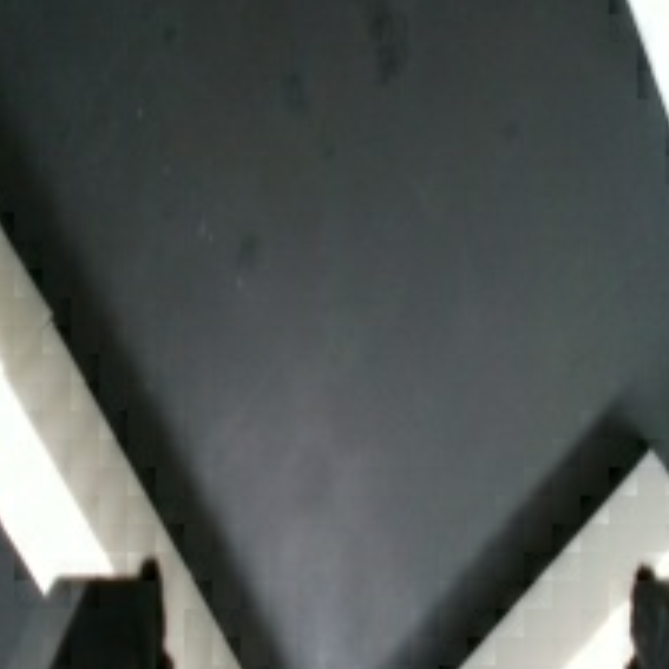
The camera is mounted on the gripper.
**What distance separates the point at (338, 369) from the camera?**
Close to 198 millimetres.

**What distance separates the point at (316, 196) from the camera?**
Close to 187 millimetres.

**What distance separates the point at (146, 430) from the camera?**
Close to 201 millimetres.

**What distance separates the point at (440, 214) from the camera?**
Close to 188 millimetres.

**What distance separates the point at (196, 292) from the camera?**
Close to 193 millimetres.

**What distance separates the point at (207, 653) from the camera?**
Close to 206 millimetres.

